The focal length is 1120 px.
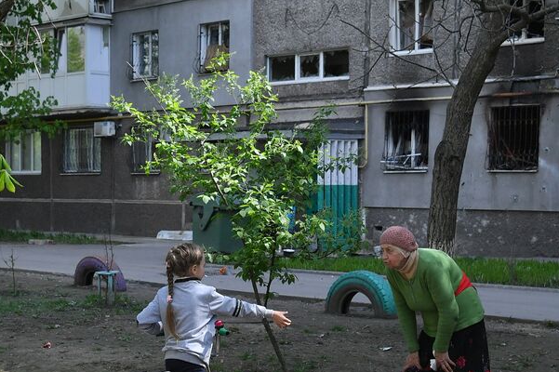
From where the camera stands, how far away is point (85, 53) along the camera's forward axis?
35.0m

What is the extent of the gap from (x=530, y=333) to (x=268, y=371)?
4209 mm

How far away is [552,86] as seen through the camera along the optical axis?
24934mm

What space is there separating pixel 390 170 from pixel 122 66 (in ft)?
36.2

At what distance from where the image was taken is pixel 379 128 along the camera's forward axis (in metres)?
28.3

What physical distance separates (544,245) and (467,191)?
237 cm

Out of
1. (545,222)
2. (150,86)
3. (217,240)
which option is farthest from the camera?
(545,222)

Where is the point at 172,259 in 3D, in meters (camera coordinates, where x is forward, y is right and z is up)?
(6.33, -0.61, -0.42)

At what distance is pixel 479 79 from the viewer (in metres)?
11.9

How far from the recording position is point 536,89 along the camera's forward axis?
2522 centimetres

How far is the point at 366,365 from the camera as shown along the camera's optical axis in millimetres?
10874

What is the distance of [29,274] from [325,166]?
12083mm

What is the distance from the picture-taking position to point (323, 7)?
29.3 meters

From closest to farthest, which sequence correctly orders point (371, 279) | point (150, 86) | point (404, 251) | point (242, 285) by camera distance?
point (404, 251), point (150, 86), point (371, 279), point (242, 285)

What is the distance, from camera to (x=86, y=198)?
36.1 m

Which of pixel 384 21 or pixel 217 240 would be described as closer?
pixel 217 240

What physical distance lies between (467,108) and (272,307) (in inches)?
193

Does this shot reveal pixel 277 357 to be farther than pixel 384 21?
No

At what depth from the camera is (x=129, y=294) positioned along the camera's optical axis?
17.0 metres

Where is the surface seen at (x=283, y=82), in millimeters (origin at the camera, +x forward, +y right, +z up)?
(30430, 93, 2792)

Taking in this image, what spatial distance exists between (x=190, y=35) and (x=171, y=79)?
22.8 metres

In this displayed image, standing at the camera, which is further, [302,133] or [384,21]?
[384,21]

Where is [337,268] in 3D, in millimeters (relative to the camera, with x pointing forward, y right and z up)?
(22596, 1165, -1672)
